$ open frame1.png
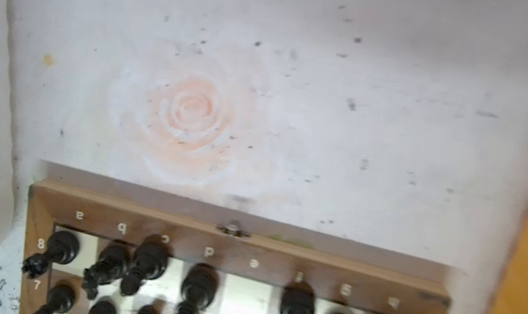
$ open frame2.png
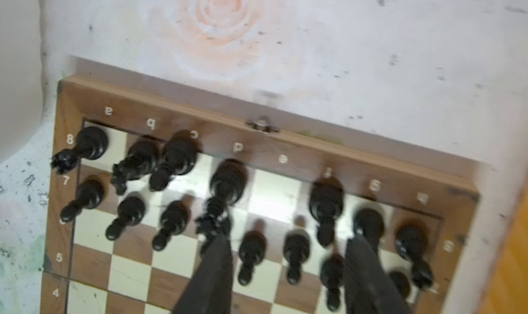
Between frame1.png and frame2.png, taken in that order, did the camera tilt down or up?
down
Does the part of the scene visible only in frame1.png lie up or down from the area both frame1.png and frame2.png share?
up
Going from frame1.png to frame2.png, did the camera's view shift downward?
yes
